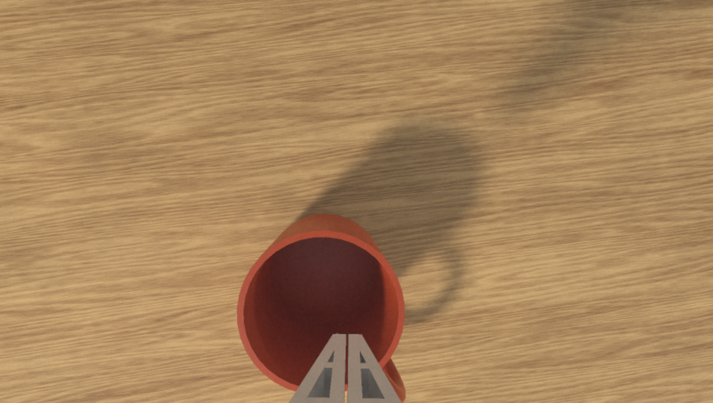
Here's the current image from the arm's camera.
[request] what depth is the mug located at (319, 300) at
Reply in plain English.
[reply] From the lens, the mug located at (319, 300) is about 28.2 centimeters away.
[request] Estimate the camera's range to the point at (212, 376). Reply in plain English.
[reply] The distance between the lens and the point at (212, 376) is 28.5 centimeters.
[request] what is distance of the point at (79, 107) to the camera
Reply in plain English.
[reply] The camera is separated from the point at (79, 107) by 27.0 centimeters.
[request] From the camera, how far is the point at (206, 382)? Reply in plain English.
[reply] Judging by eye, the point at (206, 382) is 28.5 centimeters from the camera.
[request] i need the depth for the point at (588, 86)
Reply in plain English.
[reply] The depth of the point at (588, 86) is 29.0 centimeters.
